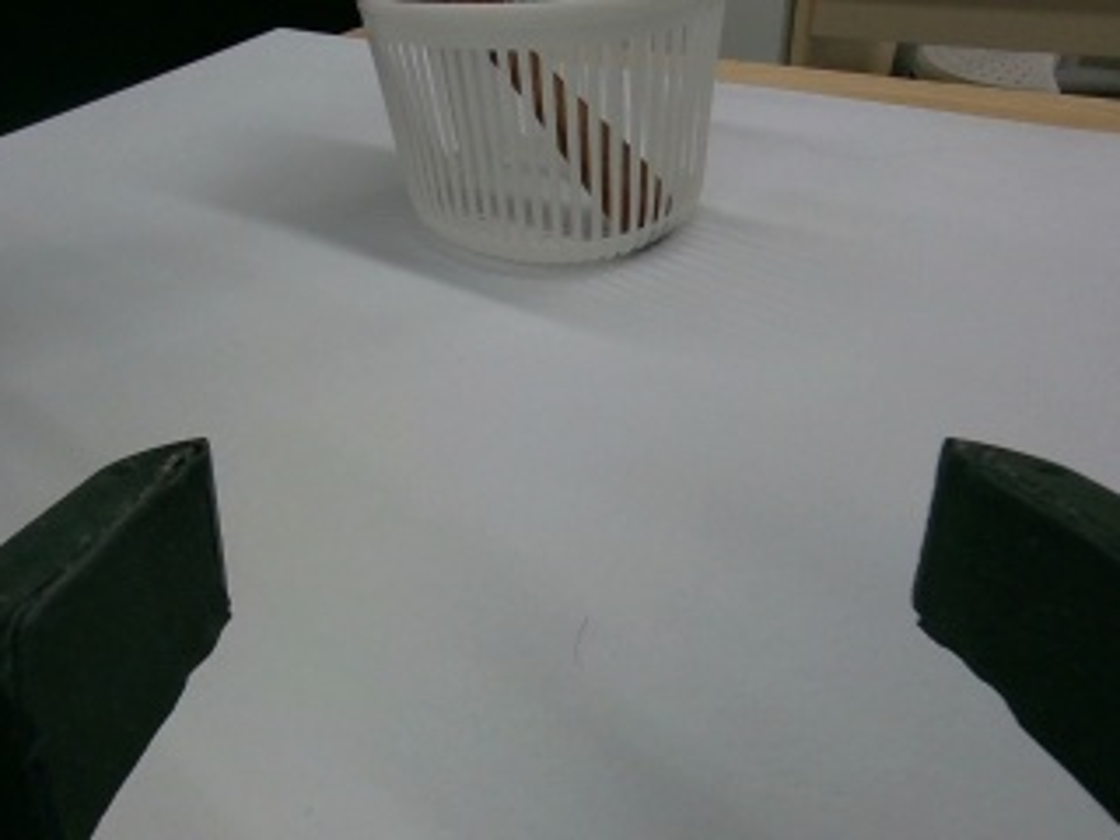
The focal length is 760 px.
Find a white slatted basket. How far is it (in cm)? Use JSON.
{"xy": [547, 124], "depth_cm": 25.6}
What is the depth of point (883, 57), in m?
1.64
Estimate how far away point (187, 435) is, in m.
0.25
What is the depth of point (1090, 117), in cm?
37.8
